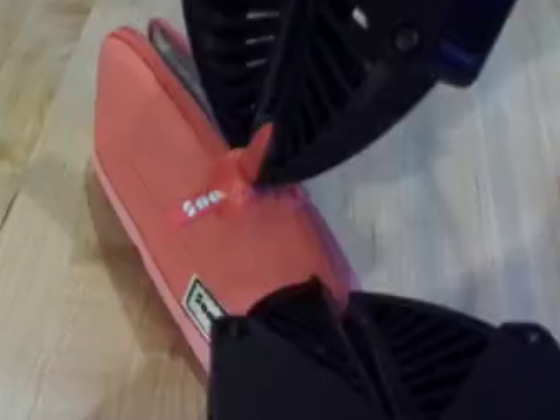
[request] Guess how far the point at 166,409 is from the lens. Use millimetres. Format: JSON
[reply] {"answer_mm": 281}
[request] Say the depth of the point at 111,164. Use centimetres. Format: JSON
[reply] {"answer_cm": 25.4}
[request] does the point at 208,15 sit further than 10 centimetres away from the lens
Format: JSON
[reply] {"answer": true}
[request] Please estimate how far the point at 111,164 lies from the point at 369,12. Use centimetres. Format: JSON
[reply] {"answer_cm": 15.1}
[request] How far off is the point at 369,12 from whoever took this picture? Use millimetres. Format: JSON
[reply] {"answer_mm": 136}
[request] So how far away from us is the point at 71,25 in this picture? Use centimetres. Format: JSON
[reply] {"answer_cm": 43.4}
